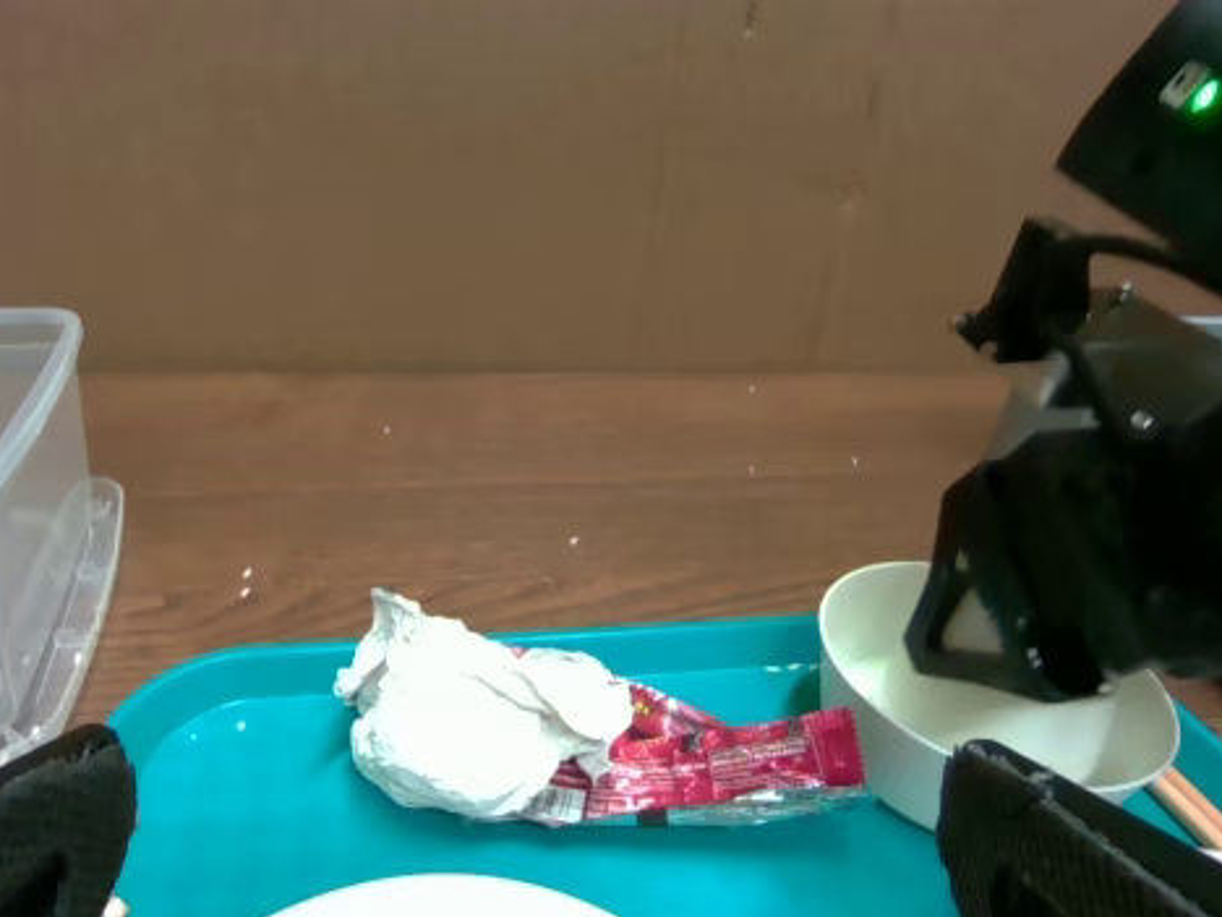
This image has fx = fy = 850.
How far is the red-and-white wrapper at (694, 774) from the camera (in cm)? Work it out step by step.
Physical size ~ 3.9 cm
Edges: (694, 709), (694, 824)
Size in pixels = 824 - 709 = 115 px
Depth = focal length * physical size / size in pixels = 850 * 3.9 / 115 = 28.8 cm
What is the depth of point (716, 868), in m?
0.28
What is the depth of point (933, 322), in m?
0.66
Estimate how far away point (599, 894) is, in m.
0.26
